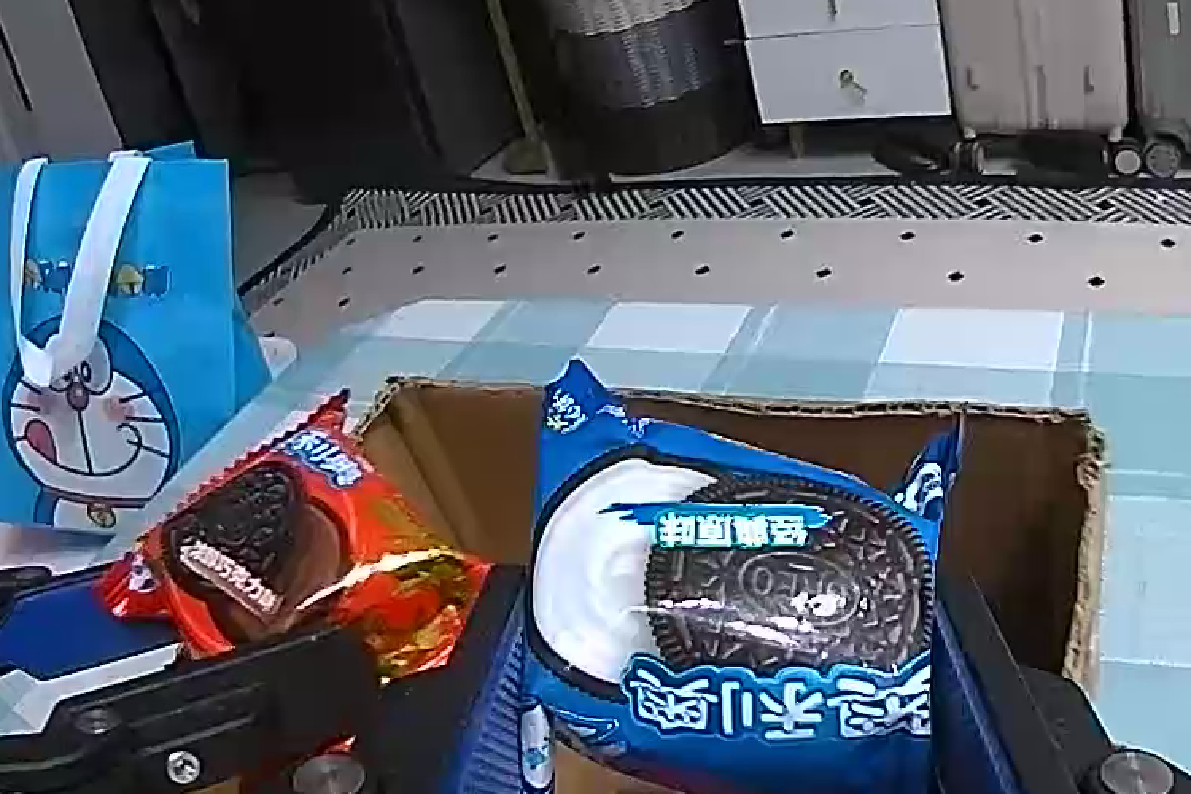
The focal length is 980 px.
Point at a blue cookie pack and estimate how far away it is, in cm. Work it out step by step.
Position in the image: (730, 627)
Edges: (530, 575), (932, 647)
Apparent size = √((932 − 530)² + (647 − 575)²) = 408 px
Physical size ≈ 4.7 cm
Distance = focal length × physical size / apparent size = 980 × 4.7 / 408 = 11.3 cm
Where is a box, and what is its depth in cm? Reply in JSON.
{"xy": [1021, 527], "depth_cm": 24.5}
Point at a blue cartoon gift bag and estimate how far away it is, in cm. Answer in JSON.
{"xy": [121, 354], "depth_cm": 57.6}
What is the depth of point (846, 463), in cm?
25.4
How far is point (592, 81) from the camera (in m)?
2.29
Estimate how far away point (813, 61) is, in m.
2.10
